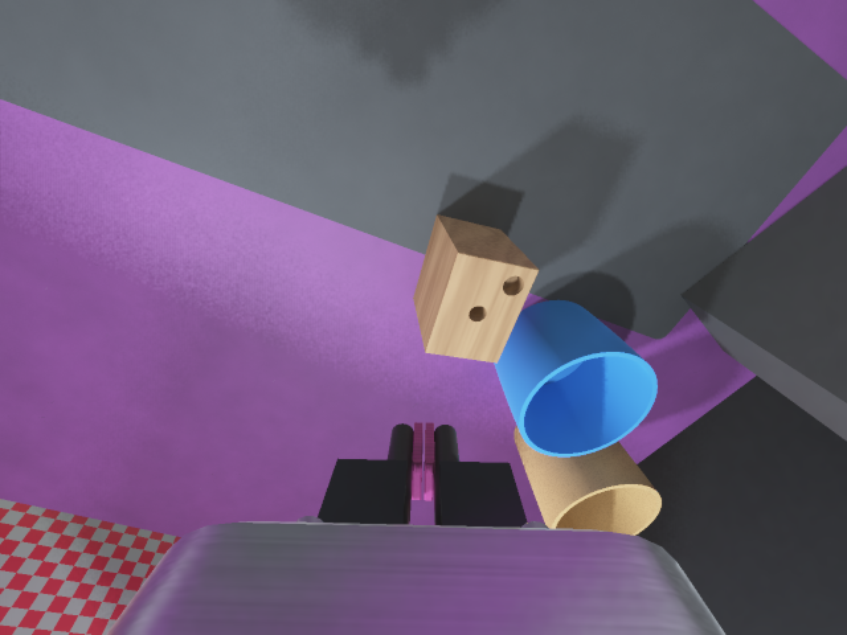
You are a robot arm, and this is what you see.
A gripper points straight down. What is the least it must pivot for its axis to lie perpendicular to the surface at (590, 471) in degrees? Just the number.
88
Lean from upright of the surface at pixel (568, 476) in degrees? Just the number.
2
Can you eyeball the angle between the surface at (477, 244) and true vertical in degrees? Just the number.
0
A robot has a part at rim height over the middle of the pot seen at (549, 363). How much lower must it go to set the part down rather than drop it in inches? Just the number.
3.3
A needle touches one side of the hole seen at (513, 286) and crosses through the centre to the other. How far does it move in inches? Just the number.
0.5
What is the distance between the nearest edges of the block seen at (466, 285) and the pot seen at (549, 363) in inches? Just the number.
1.4
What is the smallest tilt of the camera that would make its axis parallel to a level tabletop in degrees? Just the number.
58
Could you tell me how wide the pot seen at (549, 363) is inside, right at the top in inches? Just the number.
4.1
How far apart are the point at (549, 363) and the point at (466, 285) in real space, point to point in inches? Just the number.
3.8
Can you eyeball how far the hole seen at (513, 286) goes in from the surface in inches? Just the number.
0.5
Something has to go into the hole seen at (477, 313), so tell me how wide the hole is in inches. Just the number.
0.5
